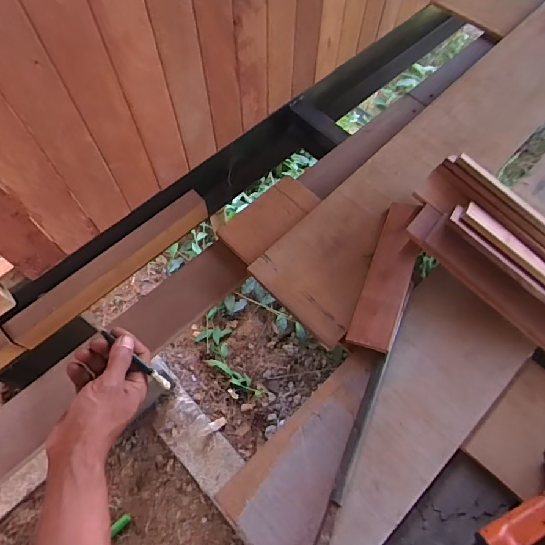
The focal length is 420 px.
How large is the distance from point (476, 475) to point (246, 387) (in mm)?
989

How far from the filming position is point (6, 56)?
0.434 m

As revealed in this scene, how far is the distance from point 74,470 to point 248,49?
63.4cm

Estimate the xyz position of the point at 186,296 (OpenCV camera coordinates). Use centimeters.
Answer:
(-14.4, 4.0, 69.6)

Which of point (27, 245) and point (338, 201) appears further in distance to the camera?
point (338, 201)

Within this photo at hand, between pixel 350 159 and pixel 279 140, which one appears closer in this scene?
pixel 350 159

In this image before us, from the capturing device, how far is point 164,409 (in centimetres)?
141.5

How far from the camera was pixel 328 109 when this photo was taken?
113.1 cm

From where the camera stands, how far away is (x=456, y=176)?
0.689 metres

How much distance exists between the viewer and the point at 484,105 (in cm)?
85.1

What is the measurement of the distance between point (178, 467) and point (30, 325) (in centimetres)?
78.7

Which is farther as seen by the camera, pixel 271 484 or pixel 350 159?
pixel 350 159

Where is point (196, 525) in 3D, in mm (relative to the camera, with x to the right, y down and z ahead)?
(-237, 789, 1303)

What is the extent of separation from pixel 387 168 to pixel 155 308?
49.1 cm

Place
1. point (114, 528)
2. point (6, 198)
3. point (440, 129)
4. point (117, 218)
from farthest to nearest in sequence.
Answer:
point (114, 528) → point (440, 129) → point (117, 218) → point (6, 198)

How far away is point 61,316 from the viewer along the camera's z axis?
83.7cm

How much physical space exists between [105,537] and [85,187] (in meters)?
0.474

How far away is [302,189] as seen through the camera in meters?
0.780

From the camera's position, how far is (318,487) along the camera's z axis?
548 millimetres

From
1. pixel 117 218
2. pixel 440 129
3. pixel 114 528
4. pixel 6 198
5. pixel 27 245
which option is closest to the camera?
pixel 6 198

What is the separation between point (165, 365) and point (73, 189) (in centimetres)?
96.5

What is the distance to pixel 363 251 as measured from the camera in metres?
0.703

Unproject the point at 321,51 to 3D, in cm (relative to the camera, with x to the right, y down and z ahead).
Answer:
(9.7, -43.7, 82.5)
